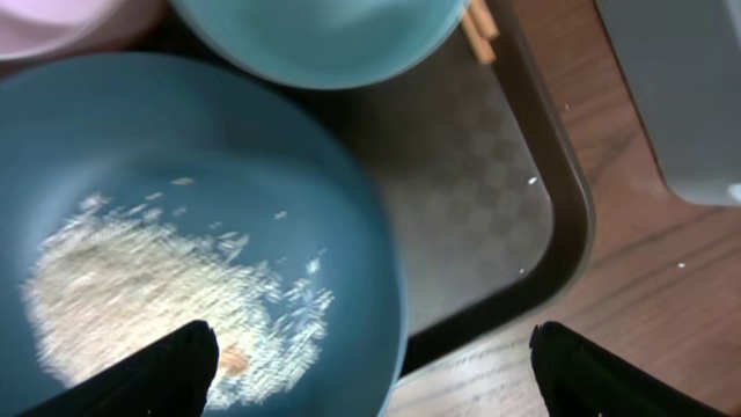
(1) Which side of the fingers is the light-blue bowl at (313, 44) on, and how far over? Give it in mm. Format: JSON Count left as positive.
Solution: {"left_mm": 29}
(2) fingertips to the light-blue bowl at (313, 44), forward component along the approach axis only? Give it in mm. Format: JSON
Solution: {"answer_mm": 129}
